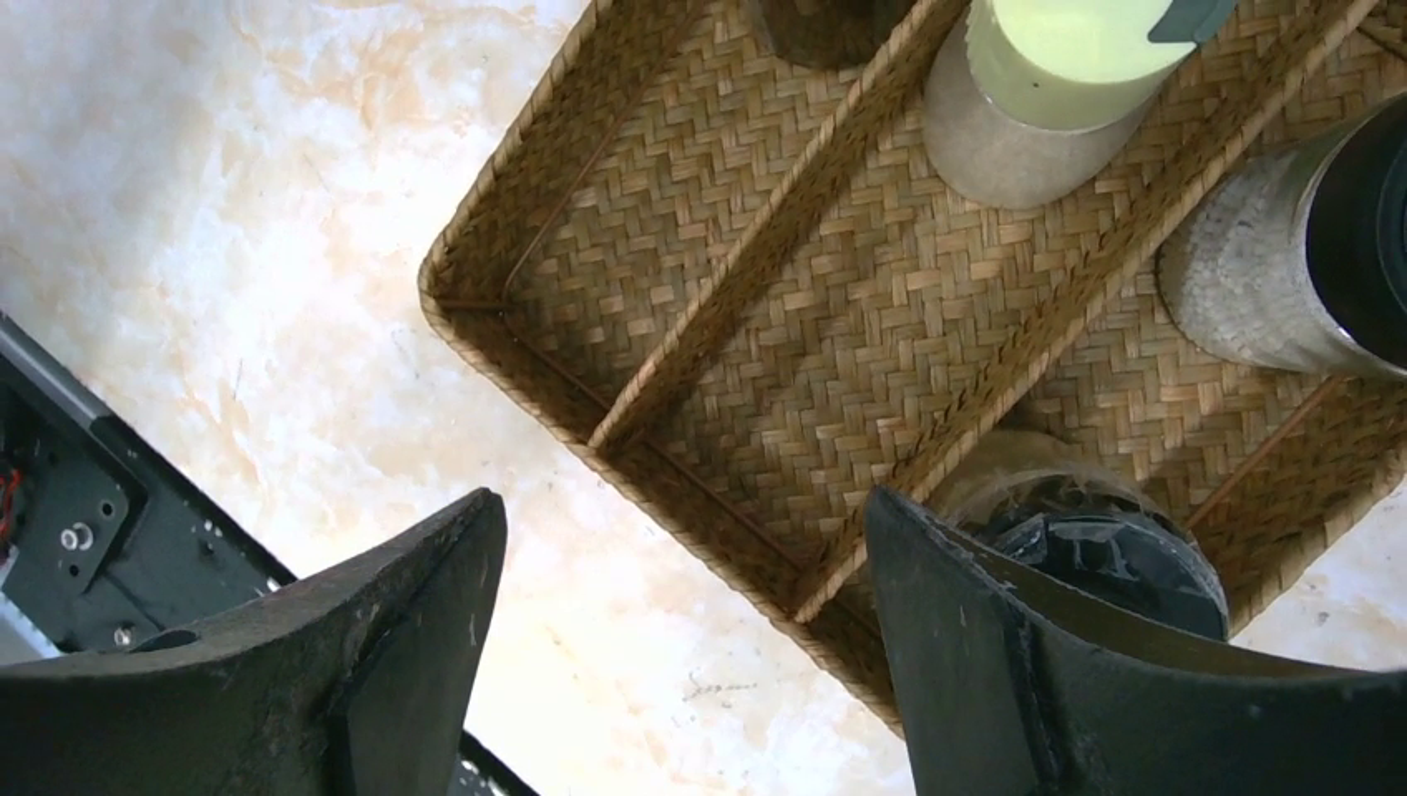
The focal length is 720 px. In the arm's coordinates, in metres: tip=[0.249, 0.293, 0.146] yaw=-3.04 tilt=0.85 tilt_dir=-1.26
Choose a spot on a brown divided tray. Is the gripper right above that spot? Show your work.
Brown divided tray: pixel (769, 322)
Going straight down, the gripper lands at: (768, 442)
Gap right in the picture ≈ 0.001 m
Gap up in the picture ≈ 0.046 m
Picture right, in the arm's axes = (cos(yaw), sin(yaw)) = (cos(-3.04), sin(-3.04)) = (-0.995, -0.101)
Picture up, in the arm's axes = (-sin(yaw), cos(yaw)) = (0.101, -0.995)
Move = gap right * picture right + gap up * picture up = 0.001 * (-0.995, -0.101) + 0.046 * (0.101, -0.995) = (0.004, -0.046) m
Target = tip + move = (0.249, 0.293) + (0.004, -0.046) = (0.253, 0.247) m
Distance to move = sqrt(0.004^2 + (-0.046)^2) = 0.046 m
Lined up (within 0.02 m)? 0.046 >= 0.02, so no
